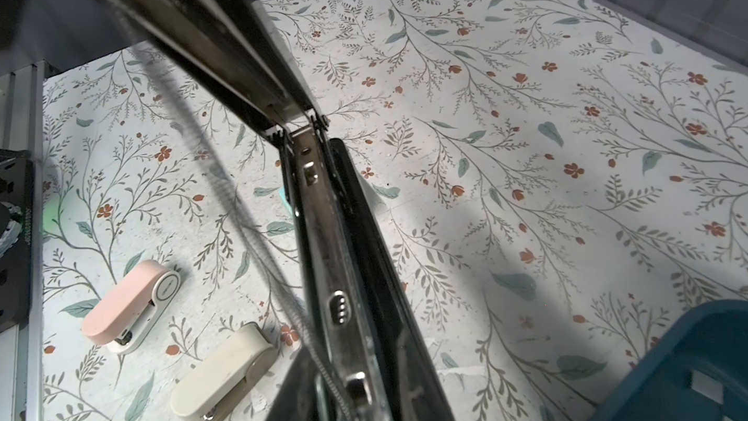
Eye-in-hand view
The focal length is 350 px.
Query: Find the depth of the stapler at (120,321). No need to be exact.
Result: 26 centimeters
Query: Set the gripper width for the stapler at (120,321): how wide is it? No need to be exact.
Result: 4 centimeters
